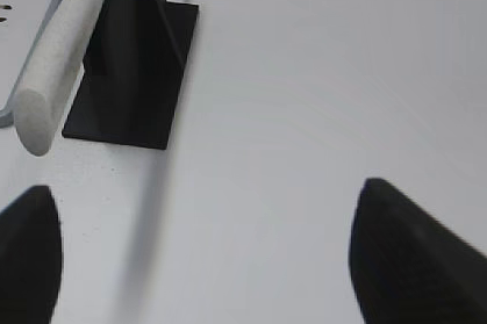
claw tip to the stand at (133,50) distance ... 12 in
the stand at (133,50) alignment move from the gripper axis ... left 2 in, down 2 in
